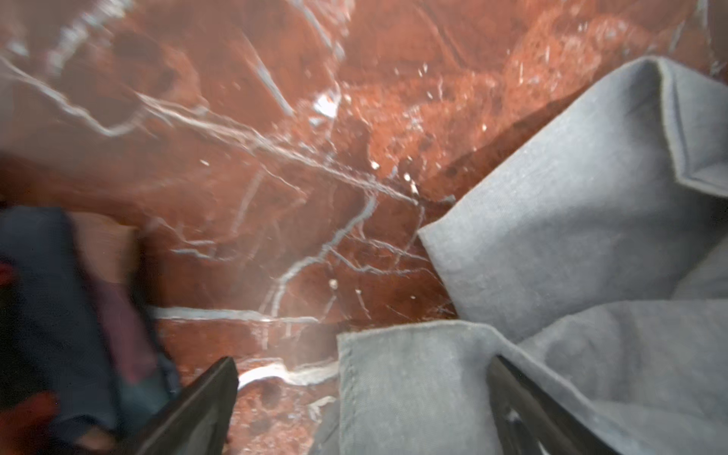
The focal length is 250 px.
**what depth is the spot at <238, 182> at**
The distance from the camera to the spot at <238, 182> is 125 mm.

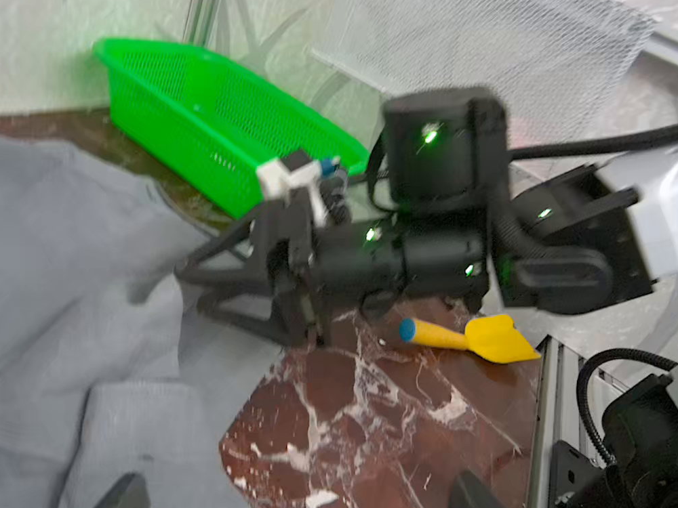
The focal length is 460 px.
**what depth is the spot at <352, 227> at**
The distance from the camera to the spot at <352, 227> is 300 mm.

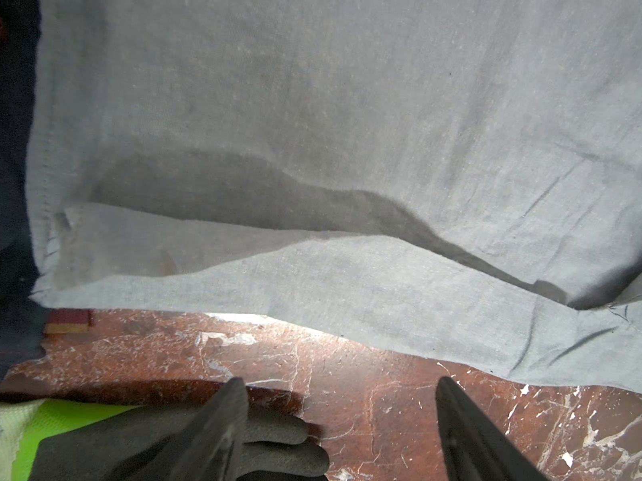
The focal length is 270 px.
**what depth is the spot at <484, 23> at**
The distance from the camera to the spot at <484, 23> is 145 mm.

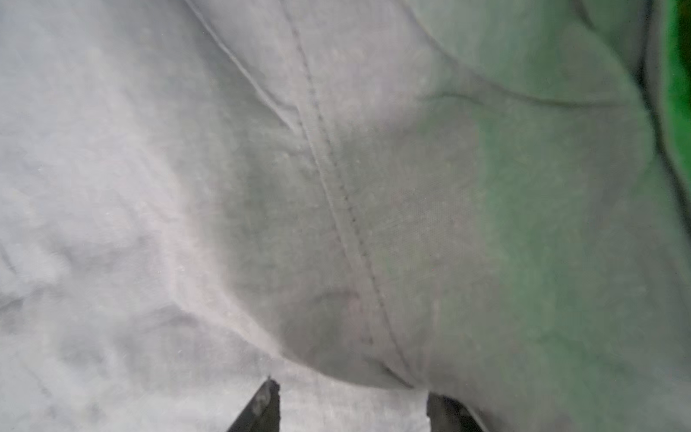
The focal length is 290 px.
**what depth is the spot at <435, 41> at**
The distance from the camera to the spot at <435, 41> is 89 mm.

